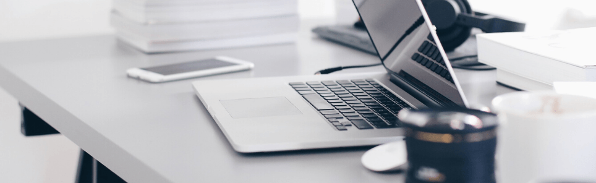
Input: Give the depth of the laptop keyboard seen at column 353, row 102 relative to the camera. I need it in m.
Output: 1.095 metres.
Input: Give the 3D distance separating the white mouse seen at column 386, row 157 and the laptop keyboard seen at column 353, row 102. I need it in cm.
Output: 20.9 centimetres.
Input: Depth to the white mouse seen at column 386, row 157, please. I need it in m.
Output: 0.893 metres.
